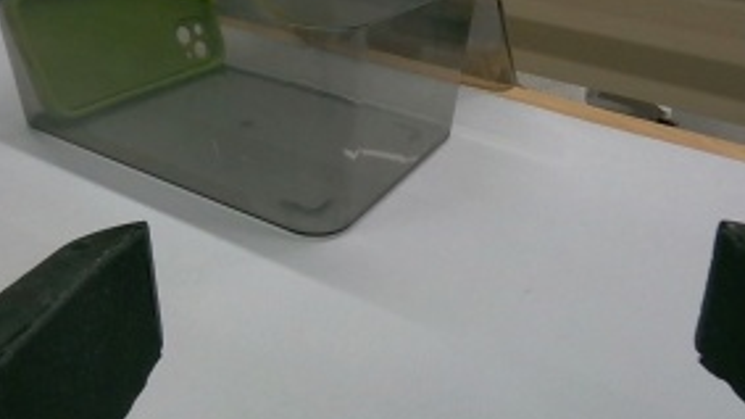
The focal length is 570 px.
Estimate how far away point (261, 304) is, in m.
0.23
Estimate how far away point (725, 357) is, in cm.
8.9
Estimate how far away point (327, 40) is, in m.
0.22
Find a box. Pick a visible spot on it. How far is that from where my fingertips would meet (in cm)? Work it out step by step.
Where the fingertips would meet: at (423, 249), depth ≈ 11.2 cm
Box: at (238, 61), depth ≈ 24.1 cm
Ahead = object depth − fingertip depth = 24.1 − 11.2 = 12.9 cm
Right of the fingertips ≈ -6.7 cm
Down from the fingertips ≈ -6.9 cm
Total distance = √(ahead² + right² + down²) = √(12.9² + (-6.7)² + (-6.9)²) = 16.1 cm
